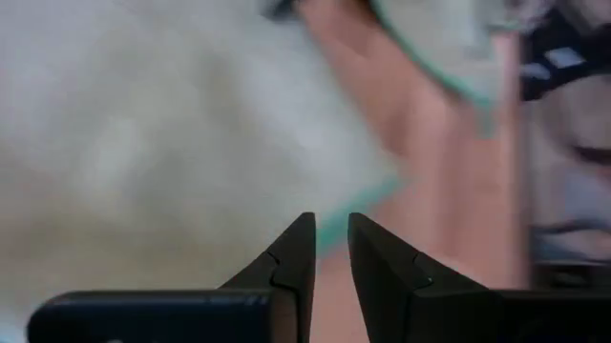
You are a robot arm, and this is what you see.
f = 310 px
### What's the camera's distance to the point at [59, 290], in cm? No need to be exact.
Roughly 11 centimetres.

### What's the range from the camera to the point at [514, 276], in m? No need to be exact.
It's 0.25 metres away.

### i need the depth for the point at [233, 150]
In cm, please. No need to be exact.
Close to 16 centimetres.

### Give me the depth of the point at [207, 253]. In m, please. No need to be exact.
0.14 metres or so.

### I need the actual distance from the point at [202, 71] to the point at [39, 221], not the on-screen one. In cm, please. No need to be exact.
~10 centimetres

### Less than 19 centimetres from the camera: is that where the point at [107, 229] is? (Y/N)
Y.

